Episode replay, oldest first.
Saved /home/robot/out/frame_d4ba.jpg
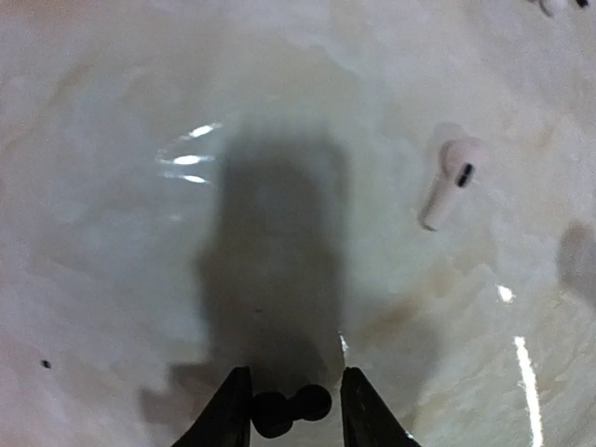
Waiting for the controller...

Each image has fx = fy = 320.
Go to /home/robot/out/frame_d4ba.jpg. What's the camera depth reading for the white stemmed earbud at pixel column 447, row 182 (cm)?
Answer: 9.7
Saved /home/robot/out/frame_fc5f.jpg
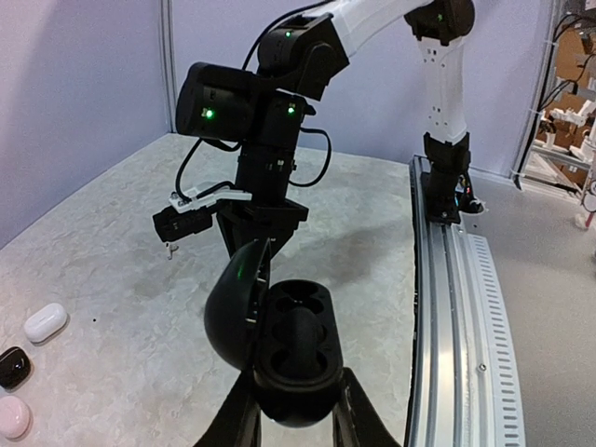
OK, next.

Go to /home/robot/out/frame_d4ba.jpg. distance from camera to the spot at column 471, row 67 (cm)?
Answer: 9.4
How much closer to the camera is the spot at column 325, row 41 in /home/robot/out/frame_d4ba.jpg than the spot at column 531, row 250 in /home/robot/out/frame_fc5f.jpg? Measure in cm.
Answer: 39.0
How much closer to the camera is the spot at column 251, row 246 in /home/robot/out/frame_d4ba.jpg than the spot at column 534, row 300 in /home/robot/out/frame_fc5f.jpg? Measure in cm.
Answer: 28.7
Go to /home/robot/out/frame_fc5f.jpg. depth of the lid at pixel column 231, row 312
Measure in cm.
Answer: 7.6
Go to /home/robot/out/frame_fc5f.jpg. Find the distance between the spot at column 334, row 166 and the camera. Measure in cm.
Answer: 71.3
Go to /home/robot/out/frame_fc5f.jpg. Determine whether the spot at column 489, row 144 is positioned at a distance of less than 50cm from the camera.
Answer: no
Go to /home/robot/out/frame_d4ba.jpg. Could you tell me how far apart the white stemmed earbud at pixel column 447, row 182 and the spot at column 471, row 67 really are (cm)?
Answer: 4.5
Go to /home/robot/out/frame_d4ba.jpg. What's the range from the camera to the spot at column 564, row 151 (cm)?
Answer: 10.6
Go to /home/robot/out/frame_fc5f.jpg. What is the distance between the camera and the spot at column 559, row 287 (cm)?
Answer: 39.5
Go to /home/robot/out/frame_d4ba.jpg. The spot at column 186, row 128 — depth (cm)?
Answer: 8.4
